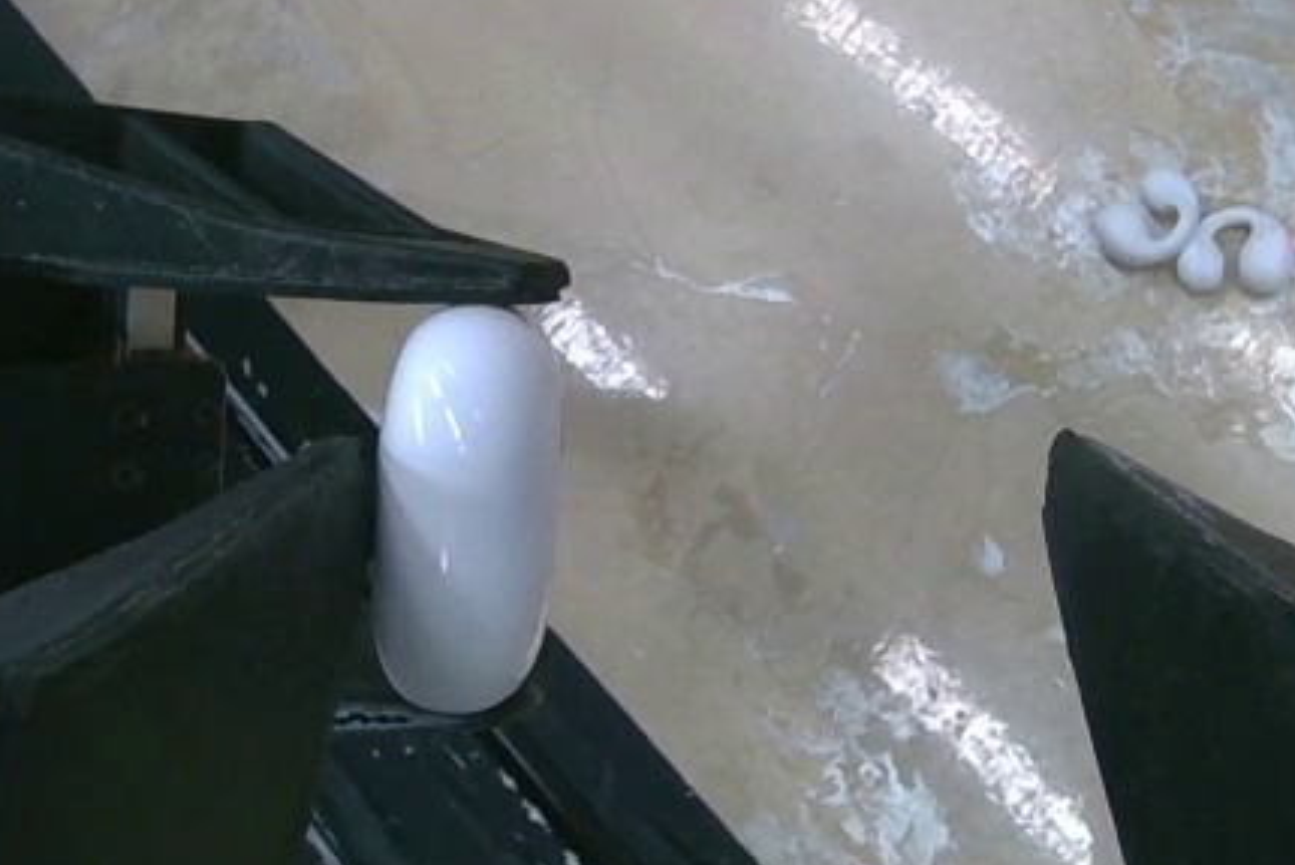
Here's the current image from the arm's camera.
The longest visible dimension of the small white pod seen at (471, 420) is 5 centimeters.
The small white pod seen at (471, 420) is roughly 2 centimeters across.
